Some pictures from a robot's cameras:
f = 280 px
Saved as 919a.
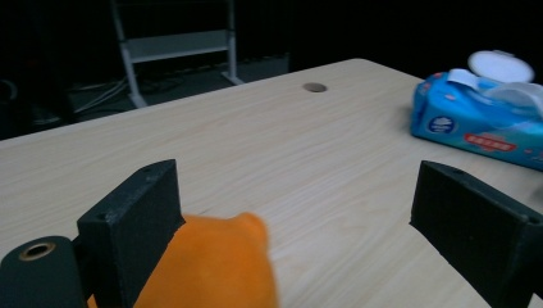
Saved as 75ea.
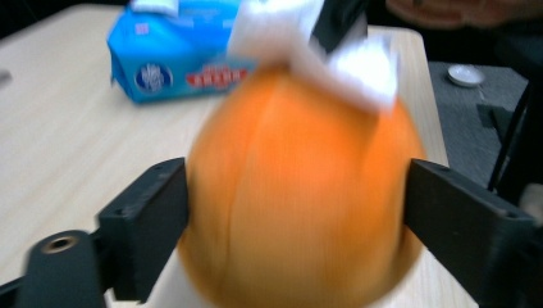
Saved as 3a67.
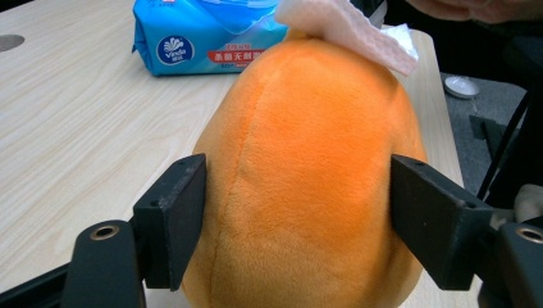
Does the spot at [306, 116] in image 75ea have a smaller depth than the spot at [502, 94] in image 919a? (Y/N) Y
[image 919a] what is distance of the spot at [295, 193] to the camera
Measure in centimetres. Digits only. 31.2
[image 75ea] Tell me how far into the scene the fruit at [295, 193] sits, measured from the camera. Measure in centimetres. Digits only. 9.2
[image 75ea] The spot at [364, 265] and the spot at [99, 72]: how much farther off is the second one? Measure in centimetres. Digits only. 26.0
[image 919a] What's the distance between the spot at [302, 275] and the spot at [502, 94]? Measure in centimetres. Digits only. 36.6
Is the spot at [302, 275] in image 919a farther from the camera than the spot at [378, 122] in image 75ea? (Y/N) Y
